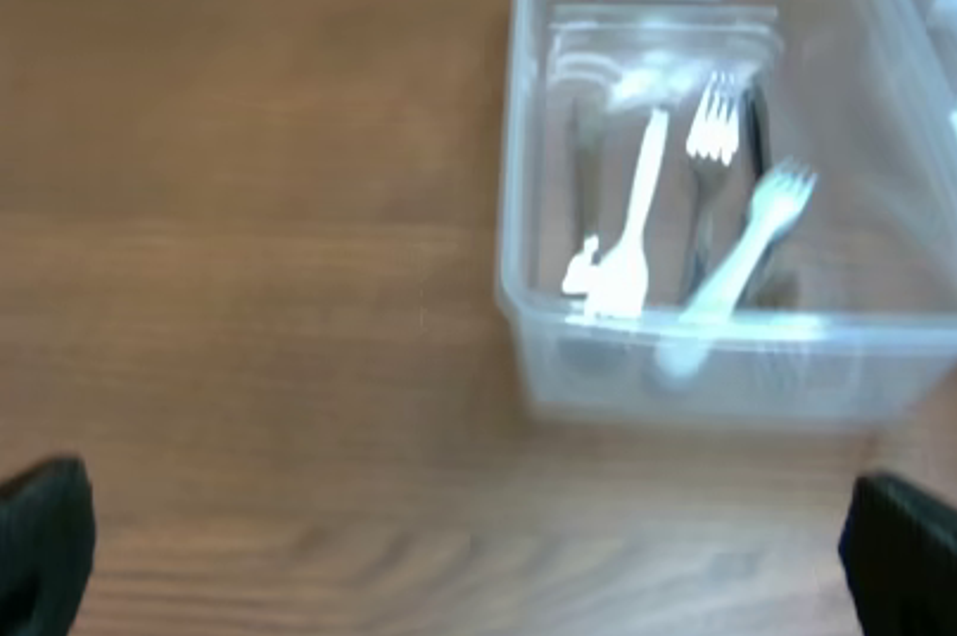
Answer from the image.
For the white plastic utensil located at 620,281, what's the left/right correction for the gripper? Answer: Right: 2.9 inches.
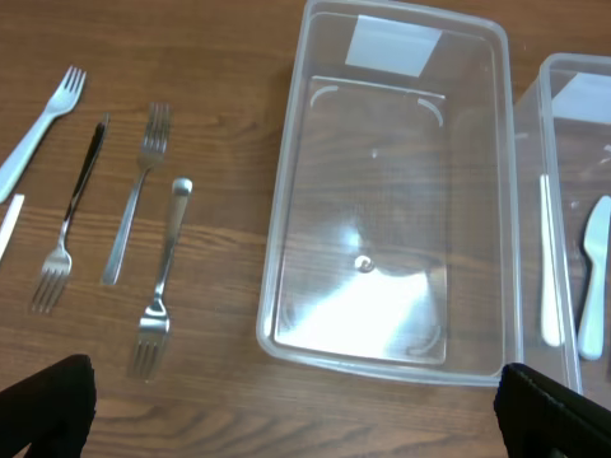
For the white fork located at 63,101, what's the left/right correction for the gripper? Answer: Left: 9.5 inches.
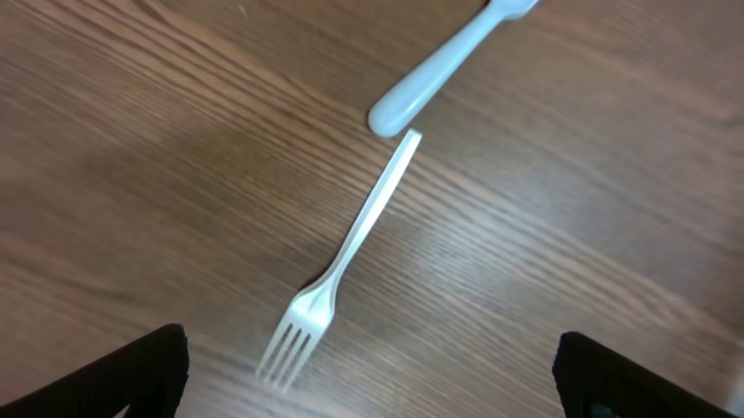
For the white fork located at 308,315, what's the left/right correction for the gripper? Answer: Left: 1.5 inches.
